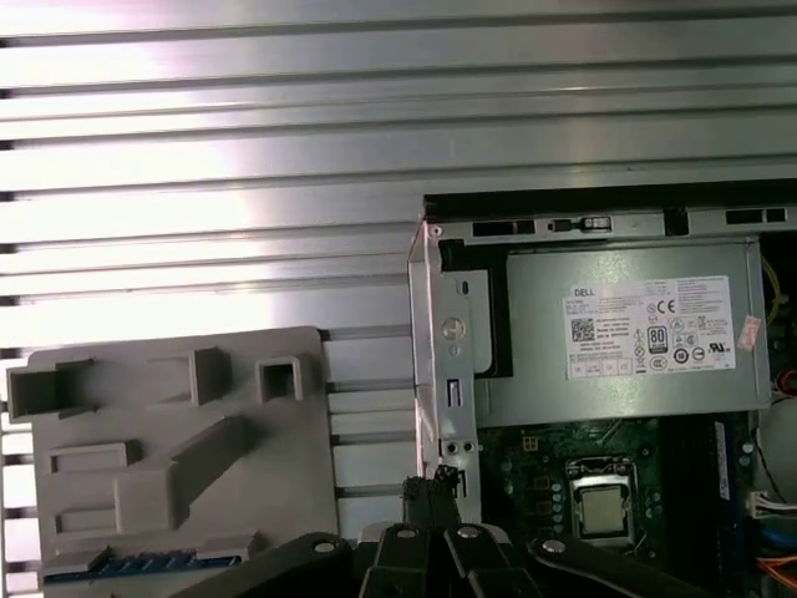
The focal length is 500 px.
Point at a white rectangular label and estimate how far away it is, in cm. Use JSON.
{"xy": [635, 327], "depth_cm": 22.1}
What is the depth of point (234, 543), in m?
0.345
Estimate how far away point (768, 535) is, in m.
0.334
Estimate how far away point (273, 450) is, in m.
0.364
